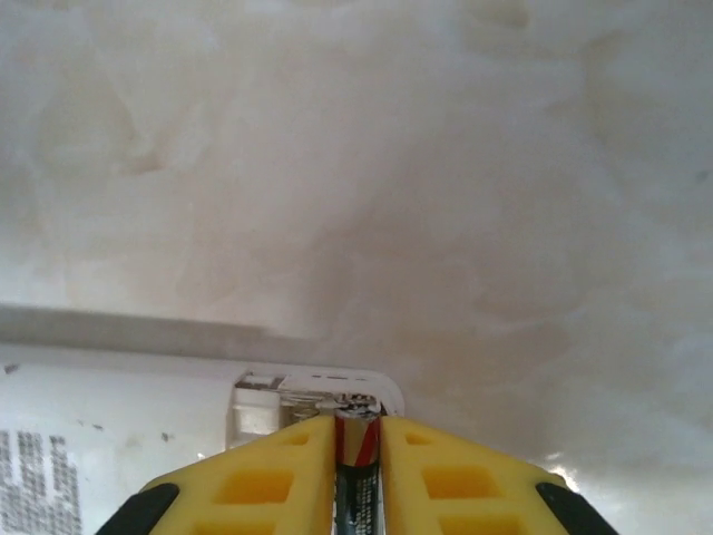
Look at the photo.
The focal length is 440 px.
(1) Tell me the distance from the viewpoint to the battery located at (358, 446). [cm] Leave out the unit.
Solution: 9
